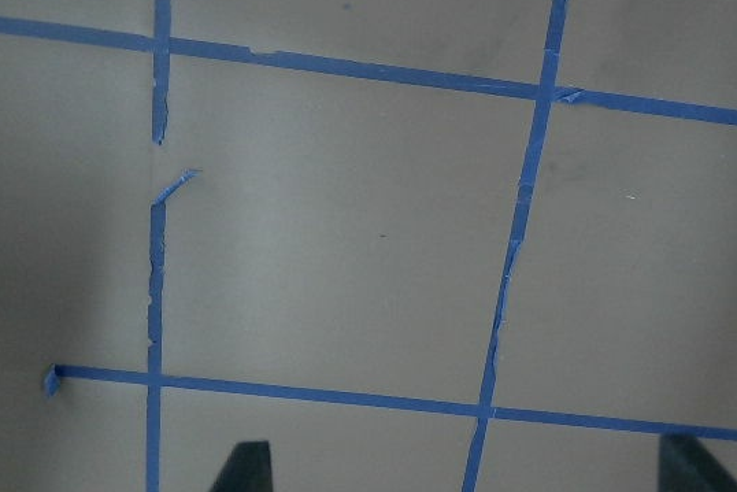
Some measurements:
Input: Do I correct left or right to get aligned with the blue tape grid seen at (162, 43)?
Output: left
Input: Tell me whether the blue tape grid seen at (162, 43) is above or below the gripper axis in the wrist view, and how far. A rough figure will do.
Output: 14cm up
Input: The blue tape grid seen at (162, 43) — how far ahead of the fingertips along the approach axis? A rough figure will do.
Output: 25cm
